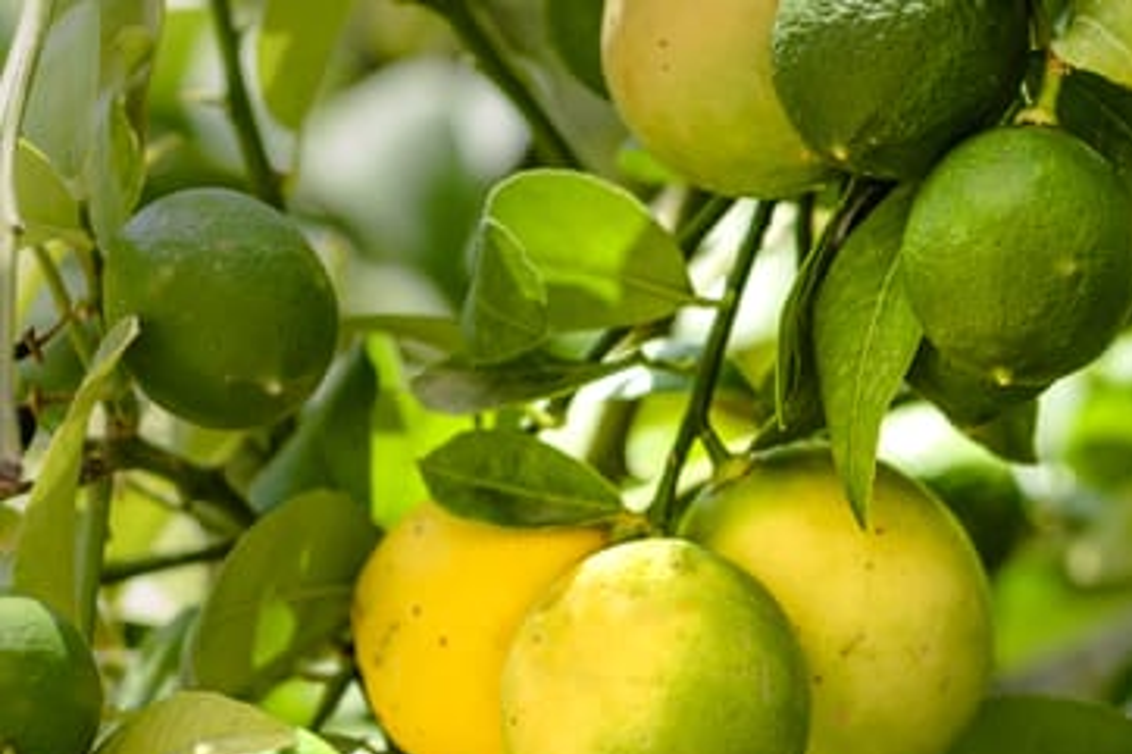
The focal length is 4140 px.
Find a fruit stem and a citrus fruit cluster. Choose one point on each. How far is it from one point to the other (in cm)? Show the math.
Fruit stem: pixel (708, 373), depth ≈ 85.5 cm
Citrus fruit cluster: pixel (680, 652), depth ≈ 77.9 cm
Gap in the image plane ≈ 5.6 cm
Depth gap = 85.5 - 77.9 = 7.6 cm
Total distance = sqrt(gap in the image plane^2 + depth gap^2) = sqrt(5.6^2 + 7.6^2) = 9.4 cm
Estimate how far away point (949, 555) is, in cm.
83.9
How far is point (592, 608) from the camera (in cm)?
79.5
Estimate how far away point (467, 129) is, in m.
1.352
